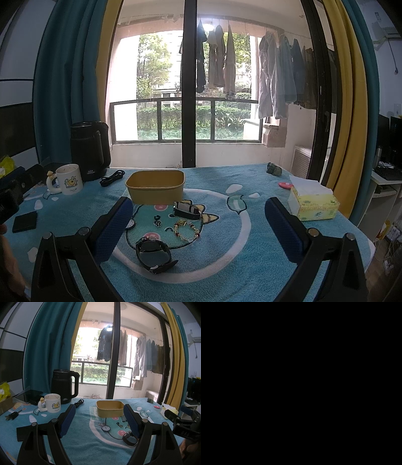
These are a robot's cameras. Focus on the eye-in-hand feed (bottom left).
Query: Which is closer: the pocket watch at 105,428, the spot at 139,419?
Result: The spot at 139,419
Query: Determine whether the spot at 134,359 is located at a distance greater than 690 mm from the camera. Reply YES or NO.
Result: YES
Query: Which is at less depth: the spot at 73,426 or the spot at 148,437?
Result: The spot at 148,437
